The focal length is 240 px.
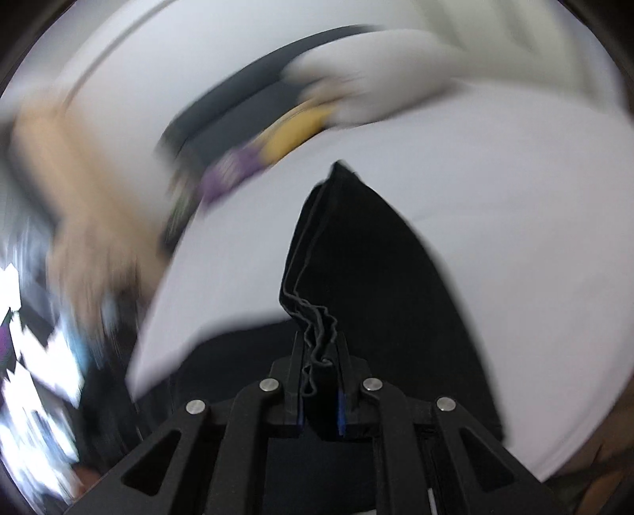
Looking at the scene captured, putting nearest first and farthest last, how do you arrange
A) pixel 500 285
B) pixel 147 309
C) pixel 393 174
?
pixel 500 285
pixel 393 174
pixel 147 309

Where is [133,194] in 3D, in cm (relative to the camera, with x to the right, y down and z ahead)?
(-163.7, -71.7, 167.2)

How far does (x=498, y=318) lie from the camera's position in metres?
0.180

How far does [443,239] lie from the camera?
0.280 meters

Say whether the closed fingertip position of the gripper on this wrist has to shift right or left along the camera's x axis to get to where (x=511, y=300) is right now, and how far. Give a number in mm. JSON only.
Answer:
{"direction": "right", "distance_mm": 190}

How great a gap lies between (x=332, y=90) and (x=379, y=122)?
33.2 centimetres

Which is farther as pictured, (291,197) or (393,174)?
(291,197)

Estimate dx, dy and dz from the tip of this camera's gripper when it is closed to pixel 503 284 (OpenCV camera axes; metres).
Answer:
(0.191, -0.025, 0.067)

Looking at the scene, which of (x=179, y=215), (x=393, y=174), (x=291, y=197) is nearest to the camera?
(x=393, y=174)

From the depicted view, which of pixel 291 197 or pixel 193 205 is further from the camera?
pixel 193 205

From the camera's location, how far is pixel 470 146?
387mm

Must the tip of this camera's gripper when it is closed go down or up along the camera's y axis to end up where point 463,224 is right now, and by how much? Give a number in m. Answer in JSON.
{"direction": "up", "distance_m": 0.101}

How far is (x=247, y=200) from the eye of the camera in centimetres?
86.8

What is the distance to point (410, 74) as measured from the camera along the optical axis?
72.0cm

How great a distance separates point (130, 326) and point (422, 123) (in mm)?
2003

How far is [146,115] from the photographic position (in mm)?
1361

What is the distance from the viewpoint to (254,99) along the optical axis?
1.562m

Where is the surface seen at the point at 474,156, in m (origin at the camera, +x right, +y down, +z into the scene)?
(0.308, -0.226, 0.359)

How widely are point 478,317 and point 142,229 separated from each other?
219.5 cm

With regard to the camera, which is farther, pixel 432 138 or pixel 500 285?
pixel 432 138

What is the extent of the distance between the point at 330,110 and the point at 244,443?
4.405 feet

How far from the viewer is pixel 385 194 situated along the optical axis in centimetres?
41.9

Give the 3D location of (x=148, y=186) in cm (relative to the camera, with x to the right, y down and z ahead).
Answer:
(-147.0, -76.8, 169.5)

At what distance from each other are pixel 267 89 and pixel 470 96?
5.170 feet

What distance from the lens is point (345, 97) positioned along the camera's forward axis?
2.839 feet

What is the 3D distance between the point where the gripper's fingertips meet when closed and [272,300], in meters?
0.253

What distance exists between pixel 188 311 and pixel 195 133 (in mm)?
1734
